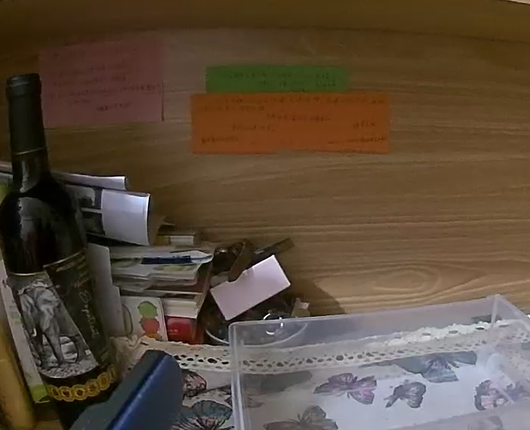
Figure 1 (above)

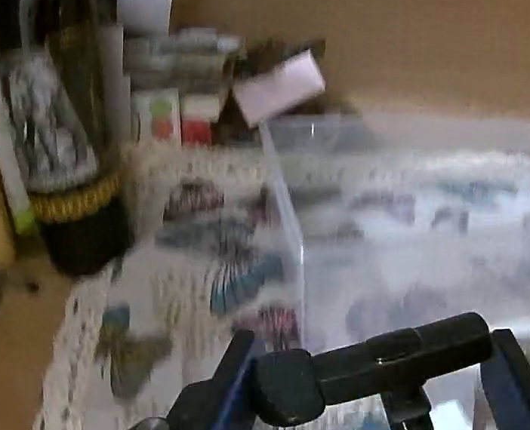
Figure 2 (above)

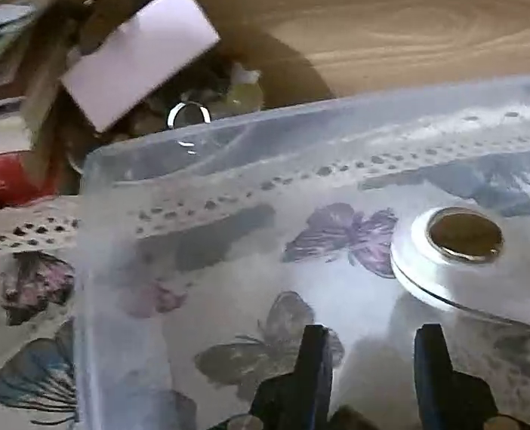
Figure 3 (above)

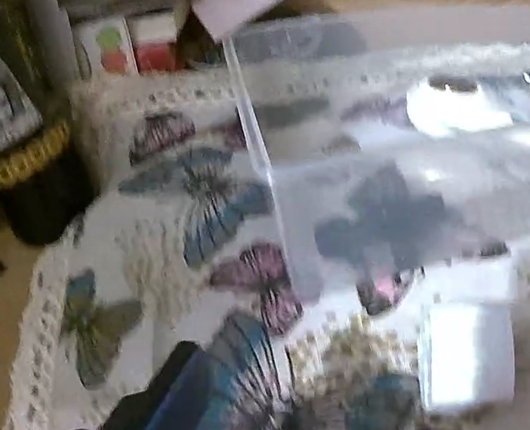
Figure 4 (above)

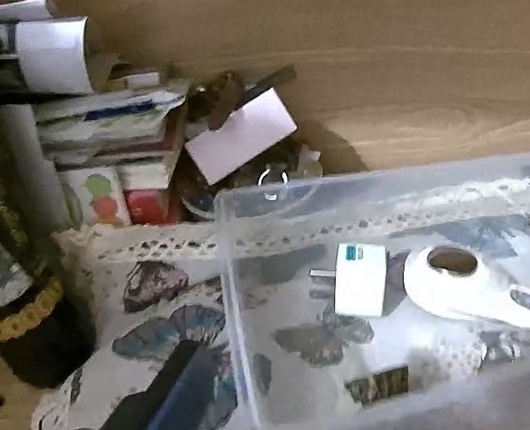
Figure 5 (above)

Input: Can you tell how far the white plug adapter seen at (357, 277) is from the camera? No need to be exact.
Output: That's 258 millimeters.
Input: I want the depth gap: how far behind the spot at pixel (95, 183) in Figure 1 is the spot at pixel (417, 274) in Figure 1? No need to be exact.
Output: About 160 millimeters.
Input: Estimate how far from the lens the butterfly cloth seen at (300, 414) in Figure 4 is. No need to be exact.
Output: About 163 millimeters from the camera.
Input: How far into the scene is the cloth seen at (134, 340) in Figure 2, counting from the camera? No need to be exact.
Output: Roughly 253 millimeters.
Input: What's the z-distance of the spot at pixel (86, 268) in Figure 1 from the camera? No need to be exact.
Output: It's roughly 334 millimeters from the lens.
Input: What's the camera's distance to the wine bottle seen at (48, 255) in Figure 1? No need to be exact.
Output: It's 306 millimeters away.
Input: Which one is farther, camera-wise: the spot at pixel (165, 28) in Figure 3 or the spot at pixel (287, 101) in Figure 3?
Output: I'd go with the spot at pixel (287, 101) in Figure 3.
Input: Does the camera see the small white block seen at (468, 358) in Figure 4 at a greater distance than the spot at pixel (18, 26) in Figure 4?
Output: no
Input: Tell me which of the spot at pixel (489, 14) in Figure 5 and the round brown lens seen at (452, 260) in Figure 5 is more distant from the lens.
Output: The spot at pixel (489, 14) in Figure 5 is further away.
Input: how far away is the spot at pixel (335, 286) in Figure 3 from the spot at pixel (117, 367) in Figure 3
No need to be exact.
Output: Just about 101 millimeters.
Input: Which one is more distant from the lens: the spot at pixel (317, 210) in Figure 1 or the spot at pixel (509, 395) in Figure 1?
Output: I think the spot at pixel (317, 210) in Figure 1.
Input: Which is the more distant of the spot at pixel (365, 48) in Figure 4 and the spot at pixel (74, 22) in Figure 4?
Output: The spot at pixel (365, 48) in Figure 4 is deeper.
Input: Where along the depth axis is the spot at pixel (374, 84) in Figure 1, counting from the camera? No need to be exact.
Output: Somewhere near 462 millimeters.
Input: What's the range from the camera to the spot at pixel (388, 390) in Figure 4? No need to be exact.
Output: I'd estimate 164 millimeters.
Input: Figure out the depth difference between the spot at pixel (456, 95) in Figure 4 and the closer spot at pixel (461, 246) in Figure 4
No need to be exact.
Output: 49 millimeters behind.
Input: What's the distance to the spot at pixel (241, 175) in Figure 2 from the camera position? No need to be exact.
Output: That's 366 millimeters.
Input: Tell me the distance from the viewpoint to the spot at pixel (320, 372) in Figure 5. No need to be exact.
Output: It's about 246 millimeters away.
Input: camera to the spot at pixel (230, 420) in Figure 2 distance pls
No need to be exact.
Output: Maybe 86 millimeters.
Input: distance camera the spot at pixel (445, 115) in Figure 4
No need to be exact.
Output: The camera is 252 millimeters from the spot at pixel (445, 115) in Figure 4.
